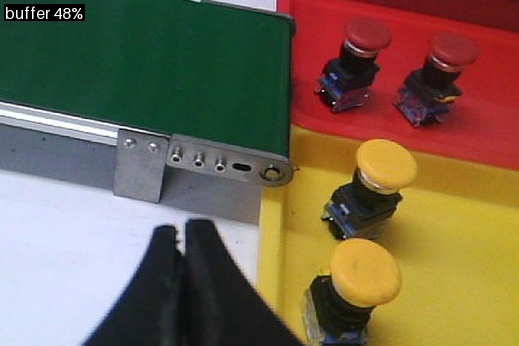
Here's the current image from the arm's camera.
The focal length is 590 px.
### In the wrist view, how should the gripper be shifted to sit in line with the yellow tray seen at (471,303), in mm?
186 to the right / 186 down

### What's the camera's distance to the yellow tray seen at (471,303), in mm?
390

